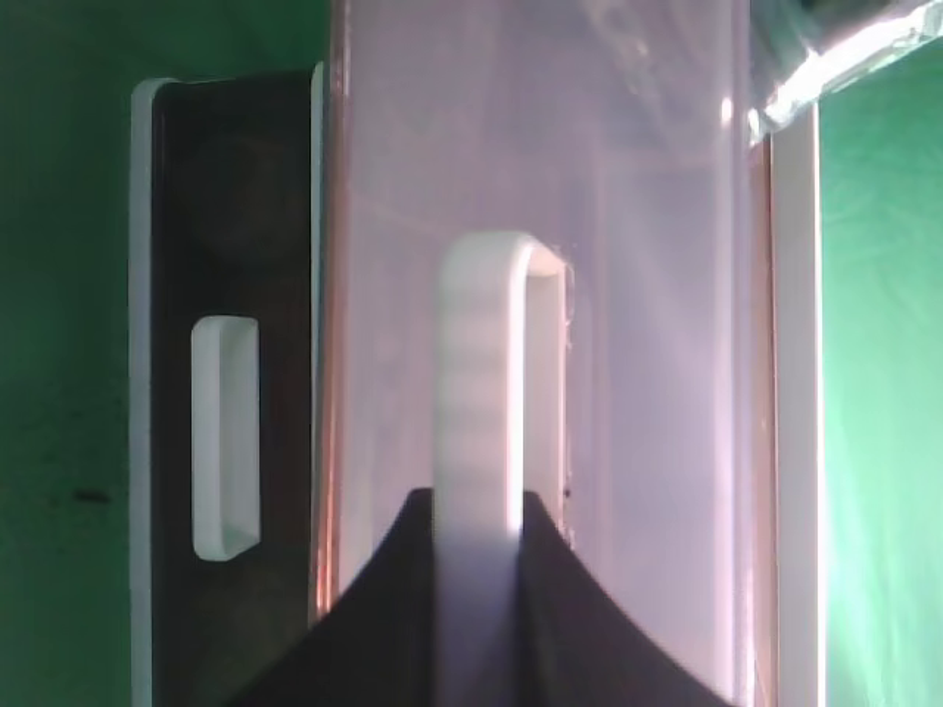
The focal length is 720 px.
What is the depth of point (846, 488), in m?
0.46
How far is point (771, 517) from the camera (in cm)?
25.7
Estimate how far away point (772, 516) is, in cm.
25.7
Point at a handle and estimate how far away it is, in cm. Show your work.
Position in the image: (224, 342)
Edges: (226, 317), (226, 560)
Span in pixels = 560 - 317 = 243 px
Actual span ≈ 9.6 cm
Distance = focal length · actual span / span in pixels = 720 · 9.6 / 243 = 28.4 cm
